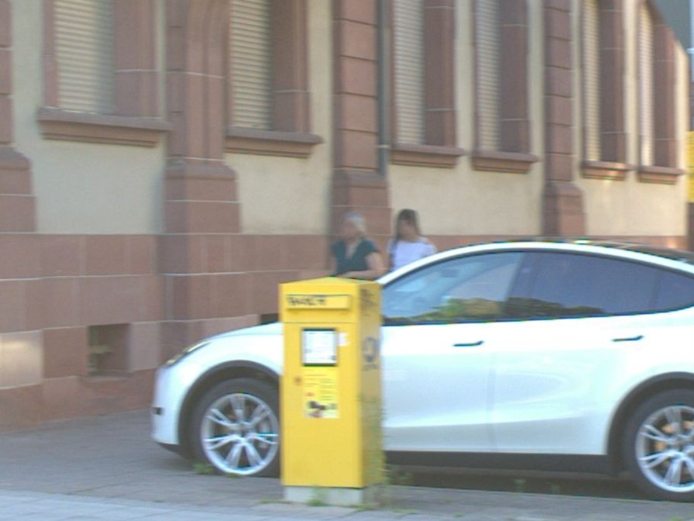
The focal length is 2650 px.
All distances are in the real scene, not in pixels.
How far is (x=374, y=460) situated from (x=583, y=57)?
18.7 meters

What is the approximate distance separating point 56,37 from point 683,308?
6740 millimetres

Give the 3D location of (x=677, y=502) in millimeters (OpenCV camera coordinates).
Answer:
(1985, 1440, 15941)

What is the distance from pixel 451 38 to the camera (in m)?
30.0

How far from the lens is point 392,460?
51.0 feet

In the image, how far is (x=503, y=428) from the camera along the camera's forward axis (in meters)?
16.6

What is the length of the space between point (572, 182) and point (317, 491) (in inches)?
712

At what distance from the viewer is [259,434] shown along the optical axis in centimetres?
1726

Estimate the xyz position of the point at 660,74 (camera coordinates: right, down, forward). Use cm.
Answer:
(441, -259, 3738)

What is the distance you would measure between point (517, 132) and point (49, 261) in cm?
1276

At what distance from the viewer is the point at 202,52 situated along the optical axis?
23281 millimetres

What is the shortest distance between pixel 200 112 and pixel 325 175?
313cm

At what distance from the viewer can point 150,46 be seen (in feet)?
75.0

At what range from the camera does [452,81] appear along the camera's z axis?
3000 cm

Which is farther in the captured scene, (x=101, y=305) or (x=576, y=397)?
(x=101, y=305)

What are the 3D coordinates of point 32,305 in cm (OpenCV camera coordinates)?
(-239, 34, 2020)

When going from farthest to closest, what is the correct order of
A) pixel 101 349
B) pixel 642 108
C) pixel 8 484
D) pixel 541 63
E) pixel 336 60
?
pixel 642 108
pixel 541 63
pixel 336 60
pixel 101 349
pixel 8 484

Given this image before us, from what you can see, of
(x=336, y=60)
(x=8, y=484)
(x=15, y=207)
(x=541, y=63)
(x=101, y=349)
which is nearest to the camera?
(x=8, y=484)

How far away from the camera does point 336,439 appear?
15.6 m

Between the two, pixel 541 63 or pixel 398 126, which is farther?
pixel 541 63

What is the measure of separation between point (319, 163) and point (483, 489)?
9.90 m

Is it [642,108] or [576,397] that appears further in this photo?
[642,108]

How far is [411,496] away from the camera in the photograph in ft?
51.4
